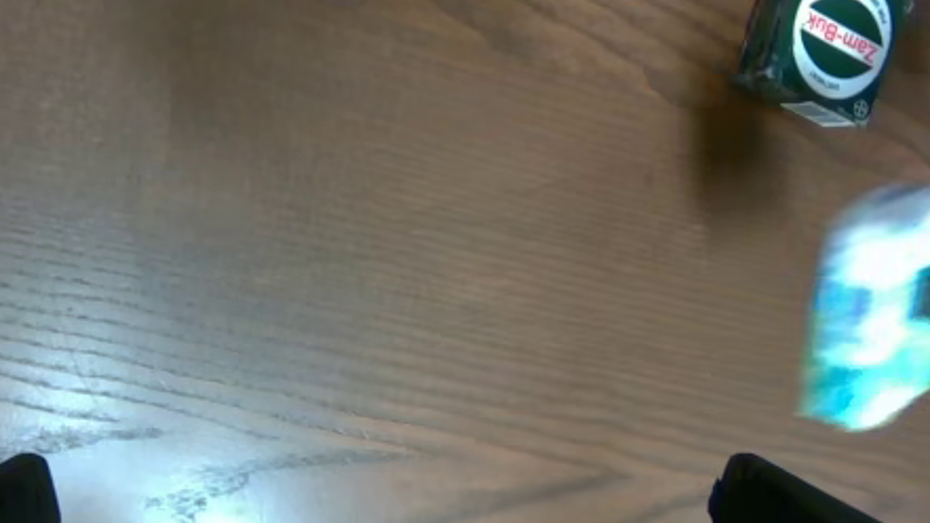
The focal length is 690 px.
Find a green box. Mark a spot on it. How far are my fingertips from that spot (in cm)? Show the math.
Where the fingertips would meet: at (372, 495), depth ≈ 9.5 cm
Green box: at (829, 15), depth ≈ 30.6 cm
Ahead = object depth - fingertip depth = 30.6 - 9.5 = 21.1 cm
Right of the fingertips ≈ 20.5 cm
Down from the fingertips ≈ -14.1 cm
Distance = √(ahead² + right² + down²) = √(21.1² + 20.5² + (-14.1)²) = 32.6 cm
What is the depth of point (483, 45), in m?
0.291
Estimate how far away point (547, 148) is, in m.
0.305
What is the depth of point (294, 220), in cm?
28.0
